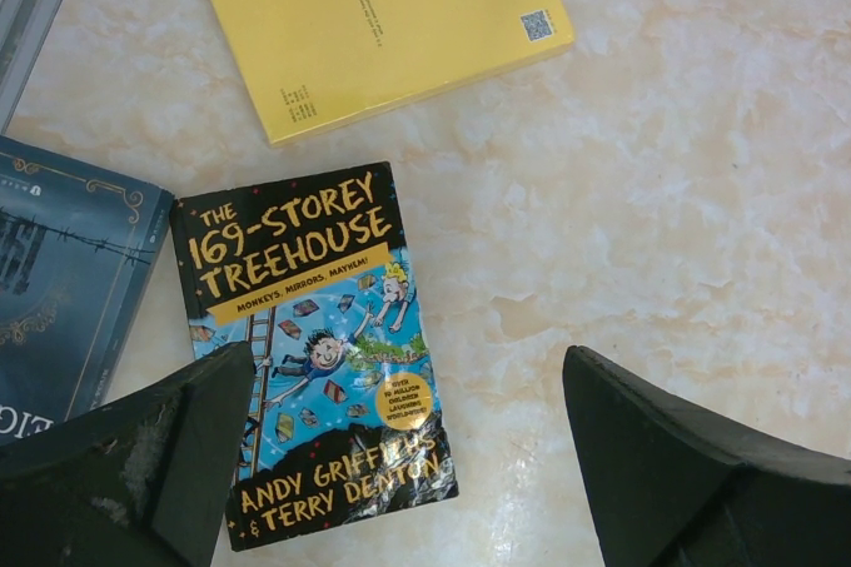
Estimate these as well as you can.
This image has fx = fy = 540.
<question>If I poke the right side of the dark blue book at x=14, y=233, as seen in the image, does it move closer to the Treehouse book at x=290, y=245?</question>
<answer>no</answer>
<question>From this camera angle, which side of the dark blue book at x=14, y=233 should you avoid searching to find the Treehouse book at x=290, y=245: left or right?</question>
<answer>left</answer>
